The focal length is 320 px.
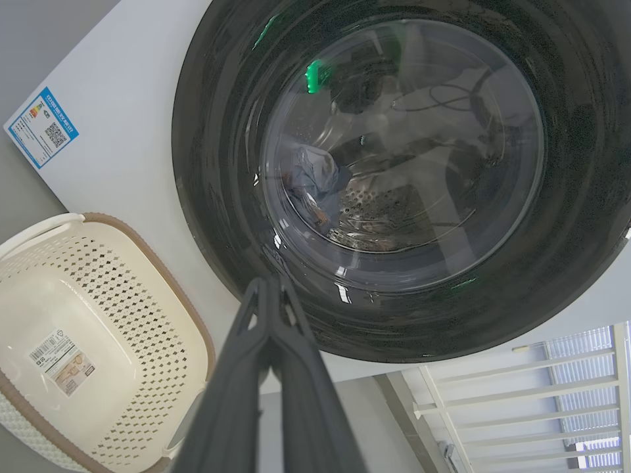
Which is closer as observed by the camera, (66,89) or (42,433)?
(42,433)

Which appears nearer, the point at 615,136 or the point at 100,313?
the point at 615,136

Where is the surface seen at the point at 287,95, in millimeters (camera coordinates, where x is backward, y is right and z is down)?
(-326, -29, -145)

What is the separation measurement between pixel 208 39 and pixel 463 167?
11.14 inches

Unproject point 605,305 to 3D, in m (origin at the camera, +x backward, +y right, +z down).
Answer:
(-0.400, 0.337, 0.080)

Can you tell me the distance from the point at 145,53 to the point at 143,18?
33mm

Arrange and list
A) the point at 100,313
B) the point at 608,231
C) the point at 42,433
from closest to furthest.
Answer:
the point at 42,433
the point at 608,231
the point at 100,313

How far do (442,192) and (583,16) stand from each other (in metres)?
0.182

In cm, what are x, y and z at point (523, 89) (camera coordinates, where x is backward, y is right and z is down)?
(-29.1, 18.0, -12.9)

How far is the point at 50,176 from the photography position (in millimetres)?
397

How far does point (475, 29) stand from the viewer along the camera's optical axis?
27.7cm

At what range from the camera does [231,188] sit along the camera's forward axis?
346mm

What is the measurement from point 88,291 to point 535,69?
0.569 m

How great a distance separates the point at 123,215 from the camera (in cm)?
41.2

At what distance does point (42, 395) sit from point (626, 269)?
2.222 ft

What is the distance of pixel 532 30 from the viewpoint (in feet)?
0.846

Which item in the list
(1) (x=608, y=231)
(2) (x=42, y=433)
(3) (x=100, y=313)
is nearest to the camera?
(2) (x=42, y=433)

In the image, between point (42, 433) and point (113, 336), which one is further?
point (113, 336)

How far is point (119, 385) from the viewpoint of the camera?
430 mm

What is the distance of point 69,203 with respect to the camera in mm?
417

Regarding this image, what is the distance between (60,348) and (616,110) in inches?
24.65

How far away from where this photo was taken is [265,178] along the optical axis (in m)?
0.370

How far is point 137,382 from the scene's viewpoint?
451mm
